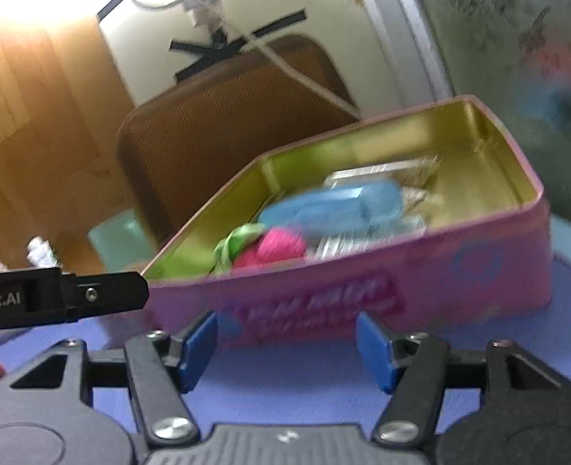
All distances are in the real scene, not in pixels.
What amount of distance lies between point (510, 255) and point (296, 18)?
52.8 cm

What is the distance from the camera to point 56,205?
0.59 m

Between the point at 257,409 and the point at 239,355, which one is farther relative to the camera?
the point at 239,355

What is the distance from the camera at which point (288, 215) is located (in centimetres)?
33.1

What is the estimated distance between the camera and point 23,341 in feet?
1.64

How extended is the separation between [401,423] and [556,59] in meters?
0.43

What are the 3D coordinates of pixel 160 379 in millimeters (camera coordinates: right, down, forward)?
(-26, 31, 73)

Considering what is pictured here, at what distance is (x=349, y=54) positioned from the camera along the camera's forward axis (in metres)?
0.59

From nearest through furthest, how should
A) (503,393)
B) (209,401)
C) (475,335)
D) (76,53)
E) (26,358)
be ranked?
(503,393) → (475,335) → (209,401) → (26,358) → (76,53)

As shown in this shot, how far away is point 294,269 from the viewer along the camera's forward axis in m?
0.22

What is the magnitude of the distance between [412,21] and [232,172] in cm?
38.1

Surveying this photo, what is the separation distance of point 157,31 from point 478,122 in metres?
0.49

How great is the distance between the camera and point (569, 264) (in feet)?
0.68

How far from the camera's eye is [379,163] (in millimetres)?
497

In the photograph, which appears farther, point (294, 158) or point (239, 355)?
point (294, 158)

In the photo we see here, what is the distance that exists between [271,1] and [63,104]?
382 mm

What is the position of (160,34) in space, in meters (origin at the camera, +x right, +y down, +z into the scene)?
(-0.198, -0.313, 0.529)

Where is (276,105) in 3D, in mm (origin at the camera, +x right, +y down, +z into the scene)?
(-14, -194, 567)

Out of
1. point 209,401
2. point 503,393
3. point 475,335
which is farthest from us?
point 209,401

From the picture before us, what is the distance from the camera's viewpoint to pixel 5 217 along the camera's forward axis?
579 millimetres

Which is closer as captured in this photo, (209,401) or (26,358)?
(209,401)

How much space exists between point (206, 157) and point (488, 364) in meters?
0.54

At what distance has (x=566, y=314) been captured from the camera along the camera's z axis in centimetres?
17.8
